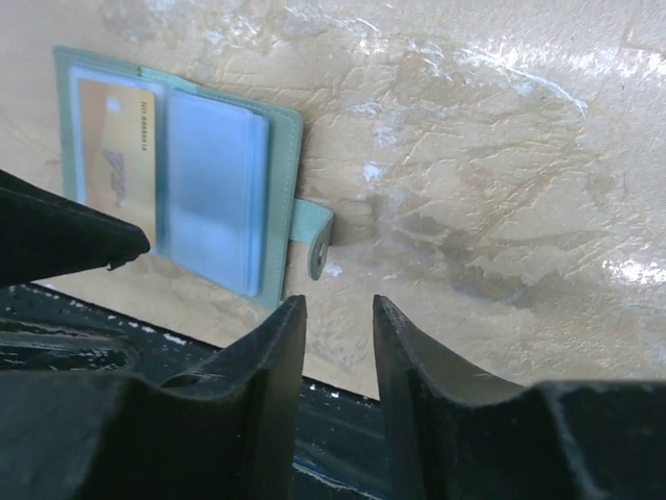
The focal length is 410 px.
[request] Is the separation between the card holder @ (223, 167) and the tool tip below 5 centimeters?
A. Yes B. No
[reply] B. No
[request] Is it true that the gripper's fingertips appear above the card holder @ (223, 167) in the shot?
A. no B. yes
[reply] A. no
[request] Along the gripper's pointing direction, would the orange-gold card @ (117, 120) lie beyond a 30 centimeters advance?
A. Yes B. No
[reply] B. No
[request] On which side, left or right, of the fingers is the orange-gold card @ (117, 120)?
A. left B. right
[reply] A. left
